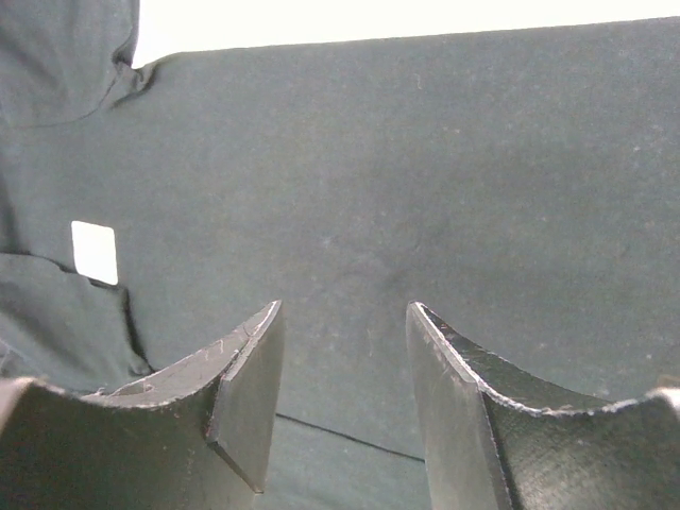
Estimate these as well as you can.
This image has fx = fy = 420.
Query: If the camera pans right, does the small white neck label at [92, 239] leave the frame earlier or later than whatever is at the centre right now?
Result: earlier
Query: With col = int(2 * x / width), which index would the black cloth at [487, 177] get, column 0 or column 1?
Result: column 1
